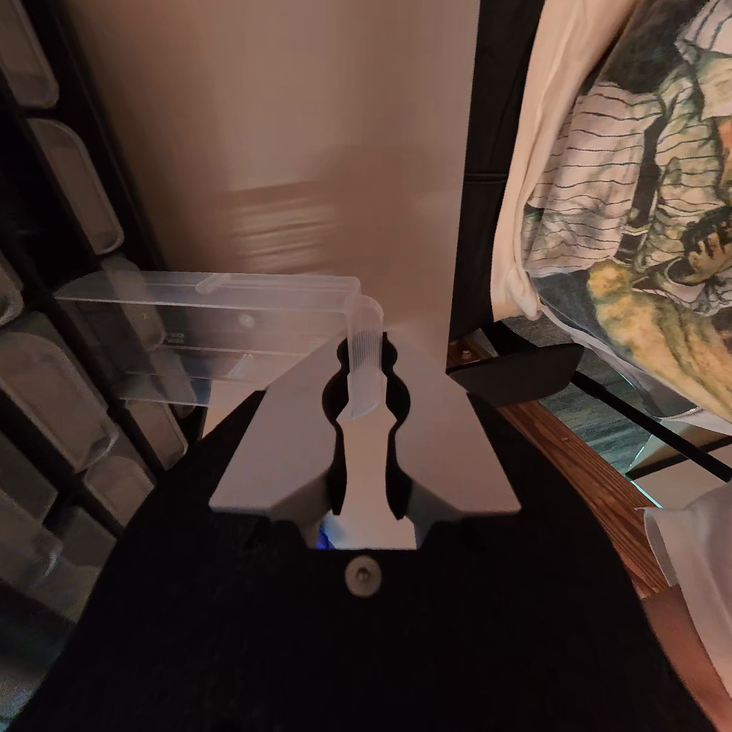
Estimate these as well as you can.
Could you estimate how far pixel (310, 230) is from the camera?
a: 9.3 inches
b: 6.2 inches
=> a
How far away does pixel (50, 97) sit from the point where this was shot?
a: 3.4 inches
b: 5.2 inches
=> b
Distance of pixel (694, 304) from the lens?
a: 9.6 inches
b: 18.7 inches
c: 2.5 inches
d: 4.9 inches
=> a
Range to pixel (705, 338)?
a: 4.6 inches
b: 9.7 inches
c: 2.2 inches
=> b
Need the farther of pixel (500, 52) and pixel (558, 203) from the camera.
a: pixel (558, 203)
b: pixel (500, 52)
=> a
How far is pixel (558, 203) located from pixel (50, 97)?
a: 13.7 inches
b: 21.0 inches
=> a
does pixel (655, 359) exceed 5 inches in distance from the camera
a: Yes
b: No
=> a
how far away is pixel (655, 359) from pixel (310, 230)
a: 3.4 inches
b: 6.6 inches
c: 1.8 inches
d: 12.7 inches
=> d
